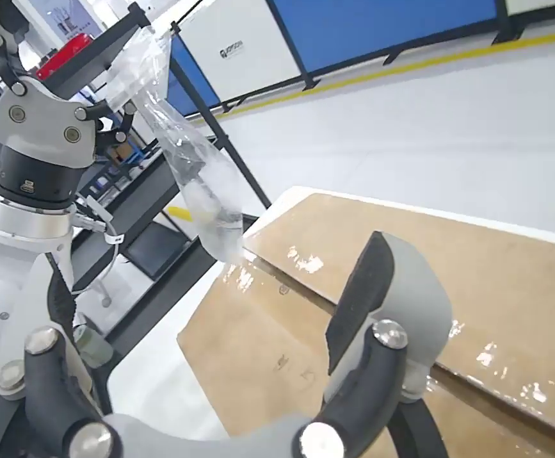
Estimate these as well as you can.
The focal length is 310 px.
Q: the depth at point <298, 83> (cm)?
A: Point <298, 83> sits 315.2 cm from the camera.
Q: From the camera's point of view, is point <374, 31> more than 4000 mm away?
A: No.
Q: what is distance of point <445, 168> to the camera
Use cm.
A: Point <445, 168> appears at a camera distance of 142.6 cm.
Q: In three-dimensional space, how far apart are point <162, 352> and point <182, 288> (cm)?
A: From point <162, 352> to point <182, 288> it is 46.2 cm.
